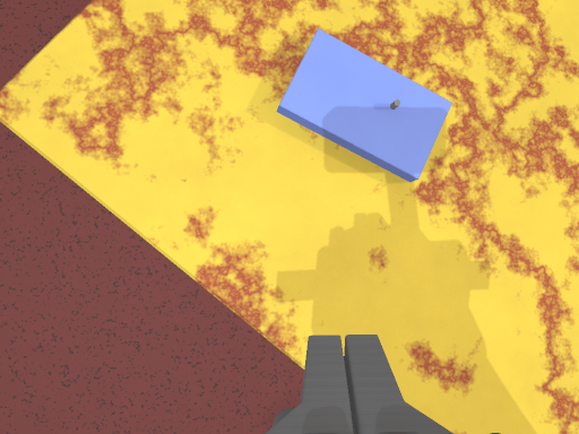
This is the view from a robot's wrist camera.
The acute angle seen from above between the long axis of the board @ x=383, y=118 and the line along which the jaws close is 27 degrees.
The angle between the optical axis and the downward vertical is 10 degrees.
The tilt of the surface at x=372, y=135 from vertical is 90 degrees.
